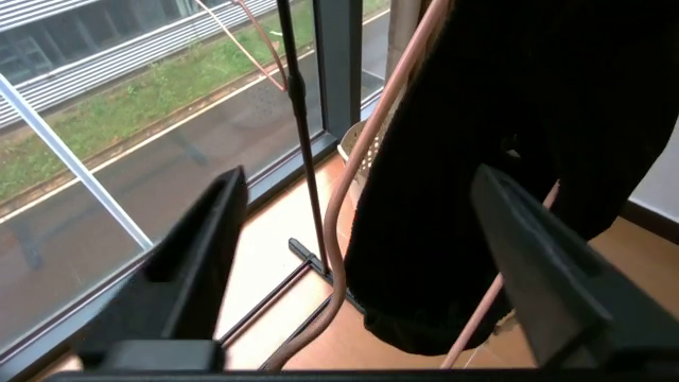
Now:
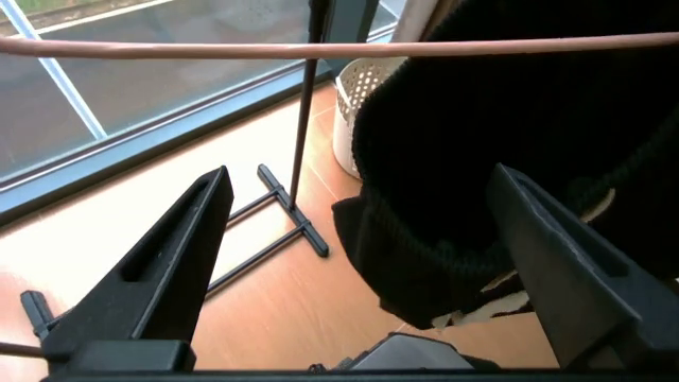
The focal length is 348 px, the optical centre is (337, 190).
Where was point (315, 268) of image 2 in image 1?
[361, 327]
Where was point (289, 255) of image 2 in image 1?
[333, 319]
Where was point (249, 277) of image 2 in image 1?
[300, 348]
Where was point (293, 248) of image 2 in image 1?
[336, 312]
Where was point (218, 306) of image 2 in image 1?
out of view
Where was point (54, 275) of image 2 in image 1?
out of view
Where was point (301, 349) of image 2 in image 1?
out of view
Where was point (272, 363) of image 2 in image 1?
out of view
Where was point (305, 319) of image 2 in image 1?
out of view
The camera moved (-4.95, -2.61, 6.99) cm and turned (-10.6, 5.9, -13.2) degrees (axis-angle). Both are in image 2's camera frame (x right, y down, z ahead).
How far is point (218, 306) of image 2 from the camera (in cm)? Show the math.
Same point in image 1: out of view, so can't triangulate
Estimated depth ≈ 102.2 cm
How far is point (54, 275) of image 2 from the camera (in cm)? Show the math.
Same point in image 1: out of view, so can't triangulate
Estimated depth ≈ 101.5 cm
